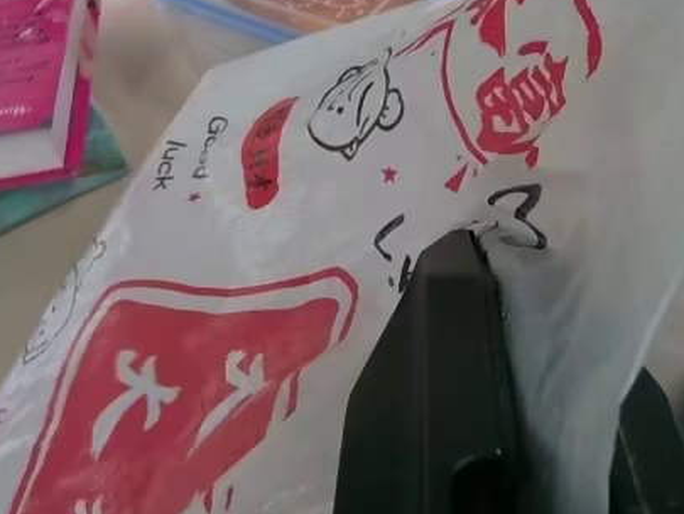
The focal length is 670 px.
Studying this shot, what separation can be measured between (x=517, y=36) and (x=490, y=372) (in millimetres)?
69

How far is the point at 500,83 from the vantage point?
0.359 ft

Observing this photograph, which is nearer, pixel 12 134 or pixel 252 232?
pixel 252 232

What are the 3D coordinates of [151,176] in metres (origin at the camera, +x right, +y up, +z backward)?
(-0.049, 0.021, -0.177)

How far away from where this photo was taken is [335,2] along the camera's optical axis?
28.9 centimetres

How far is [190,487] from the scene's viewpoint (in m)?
0.125

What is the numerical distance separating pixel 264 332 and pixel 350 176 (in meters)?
0.034

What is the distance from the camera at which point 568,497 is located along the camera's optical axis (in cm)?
6.1

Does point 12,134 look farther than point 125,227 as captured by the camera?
Yes

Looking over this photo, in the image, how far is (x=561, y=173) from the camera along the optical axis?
92mm

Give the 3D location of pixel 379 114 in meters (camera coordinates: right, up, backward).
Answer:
(0.007, 0.029, -0.131)

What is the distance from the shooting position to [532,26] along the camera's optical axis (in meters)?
0.107

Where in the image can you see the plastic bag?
[671,122]

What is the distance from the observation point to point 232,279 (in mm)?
145

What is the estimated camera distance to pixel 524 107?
10.4 centimetres

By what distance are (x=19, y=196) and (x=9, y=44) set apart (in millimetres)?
72

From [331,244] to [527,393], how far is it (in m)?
0.068

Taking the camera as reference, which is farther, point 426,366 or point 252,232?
point 252,232
